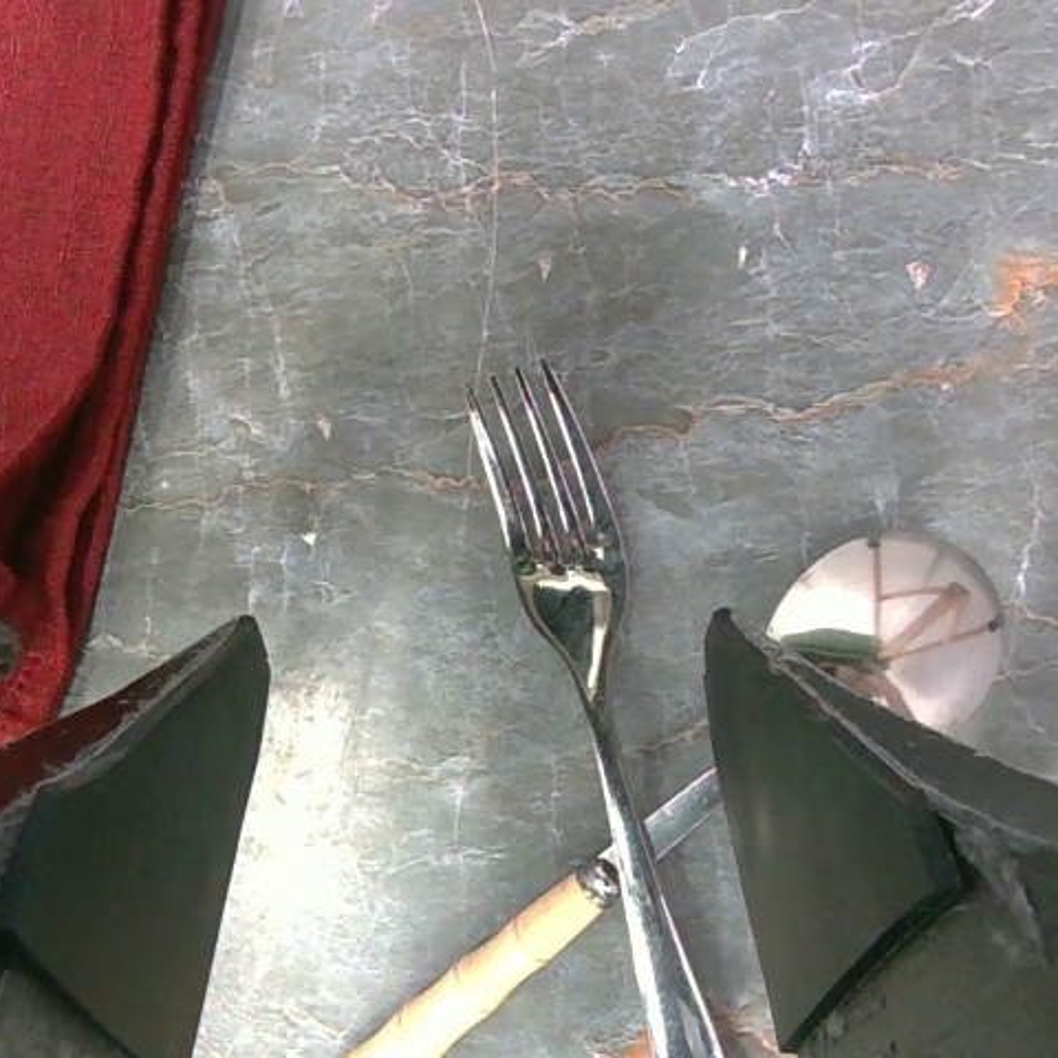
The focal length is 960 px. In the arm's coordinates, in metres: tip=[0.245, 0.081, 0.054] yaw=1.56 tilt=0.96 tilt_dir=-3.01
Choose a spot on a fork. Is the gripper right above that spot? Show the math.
Fork: at (565, 563)
Going straight down, the gripper lands at: (530, 628)
Error right in the picture ≈ 0.008 m
Error up in the picture ≈ 0.013 m
Picture right, in the arm's axes = (cos(yaw), sin(yaw)) = (cos(1.56), sin(1.56)) = (0.011, 1.000)
Picture up, in the arm's axes = (-sin(yaw), cos(yaw)) = (-1.000, 0.011)
Move = error right · picture right + error up · picture up = 0.008 · (0.011, 1.000) + 0.013 · (-1.000, 0.011) = (-0.013, 0.008) m
Target = tip + move = (0.245, 0.081) + (-0.013, 0.008) = (0.232, 0.089) m
Length of the move = √((-0.013)² + 0.008²) = 0.015 m
Lined up (within 0.02 m)? 0.015 < 0.02, so yes
